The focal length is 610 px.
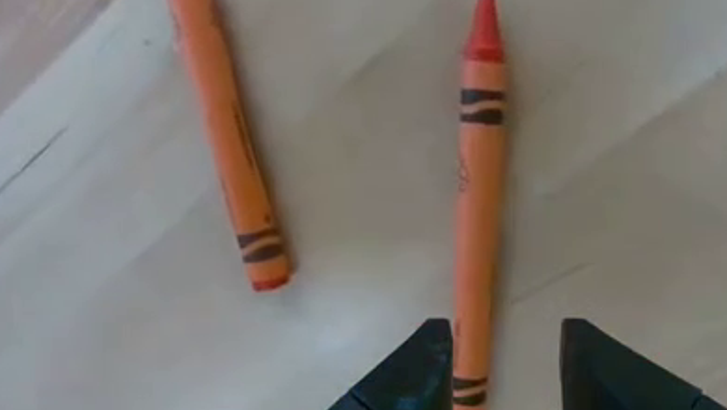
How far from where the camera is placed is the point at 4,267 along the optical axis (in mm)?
157

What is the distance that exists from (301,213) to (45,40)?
0.065 m

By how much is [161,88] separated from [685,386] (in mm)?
116

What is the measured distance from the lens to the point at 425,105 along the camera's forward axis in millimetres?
123

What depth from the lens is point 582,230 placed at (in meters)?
0.119

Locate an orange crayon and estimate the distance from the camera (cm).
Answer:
(481, 205), 12.0 cm

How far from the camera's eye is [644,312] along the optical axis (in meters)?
0.119

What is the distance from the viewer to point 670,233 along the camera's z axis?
115 mm

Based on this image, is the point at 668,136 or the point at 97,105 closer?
the point at 668,136

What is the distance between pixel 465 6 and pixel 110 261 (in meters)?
0.098

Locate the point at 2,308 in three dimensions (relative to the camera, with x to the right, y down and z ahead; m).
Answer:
(-0.087, 0.026, 0.160)

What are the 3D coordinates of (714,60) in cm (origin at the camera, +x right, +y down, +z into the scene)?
(6.6, -2.8, 10.7)

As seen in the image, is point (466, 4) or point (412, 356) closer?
point (412, 356)

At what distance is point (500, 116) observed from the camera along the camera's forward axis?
0.380 ft

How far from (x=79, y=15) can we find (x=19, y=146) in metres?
0.033

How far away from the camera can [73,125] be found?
0.144m

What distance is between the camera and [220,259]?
0.142 meters

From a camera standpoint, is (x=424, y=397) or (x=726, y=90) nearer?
(x=424, y=397)
